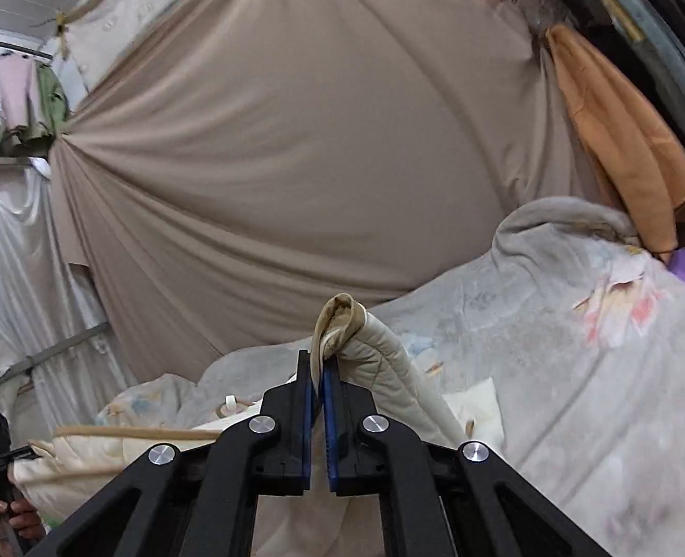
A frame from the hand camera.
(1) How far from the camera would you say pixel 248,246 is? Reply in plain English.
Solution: Somewhere near 83.2 centimetres.
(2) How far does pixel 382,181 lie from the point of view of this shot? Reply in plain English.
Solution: About 73.6 centimetres.
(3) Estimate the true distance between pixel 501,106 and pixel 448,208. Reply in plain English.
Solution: They're about 29.7 centimetres apart.
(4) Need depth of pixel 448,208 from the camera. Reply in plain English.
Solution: Estimated at 74.5 centimetres.
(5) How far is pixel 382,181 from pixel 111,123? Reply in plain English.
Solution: approx 86.8 centimetres
